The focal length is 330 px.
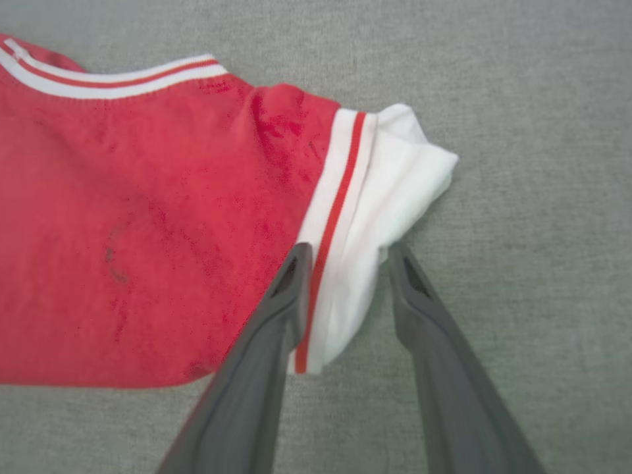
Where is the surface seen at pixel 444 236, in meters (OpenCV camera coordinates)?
(0.052, 0.000, 0.126)

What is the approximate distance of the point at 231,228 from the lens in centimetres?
14.3

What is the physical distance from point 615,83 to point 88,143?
25.7 cm

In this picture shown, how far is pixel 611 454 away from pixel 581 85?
15.0 centimetres

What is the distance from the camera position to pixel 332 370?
0.402ft

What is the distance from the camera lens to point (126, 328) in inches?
5.56

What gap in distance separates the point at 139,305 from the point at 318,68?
138 mm

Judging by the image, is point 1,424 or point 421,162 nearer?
point 421,162

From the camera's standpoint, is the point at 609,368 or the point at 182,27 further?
the point at 182,27

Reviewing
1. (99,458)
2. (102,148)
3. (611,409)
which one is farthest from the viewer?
(102,148)

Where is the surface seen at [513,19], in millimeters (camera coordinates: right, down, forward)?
(99, -110, 148)

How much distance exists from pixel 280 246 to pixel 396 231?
48mm

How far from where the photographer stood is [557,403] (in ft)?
0.34

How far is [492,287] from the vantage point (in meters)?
0.12

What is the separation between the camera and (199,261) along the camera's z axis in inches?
5.66

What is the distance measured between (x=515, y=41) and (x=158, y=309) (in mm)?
206

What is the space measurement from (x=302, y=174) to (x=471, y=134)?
0.250 feet

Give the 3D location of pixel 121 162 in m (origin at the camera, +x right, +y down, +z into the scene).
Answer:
(-0.095, -0.037, 0.165)

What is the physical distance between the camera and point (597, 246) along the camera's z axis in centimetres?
11.3

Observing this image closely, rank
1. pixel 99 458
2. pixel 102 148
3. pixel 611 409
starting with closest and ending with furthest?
pixel 611 409
pixel 99 458
pixel 102 148

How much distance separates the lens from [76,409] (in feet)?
0.47

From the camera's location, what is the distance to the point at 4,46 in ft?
0.66

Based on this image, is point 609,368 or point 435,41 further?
point 435,41
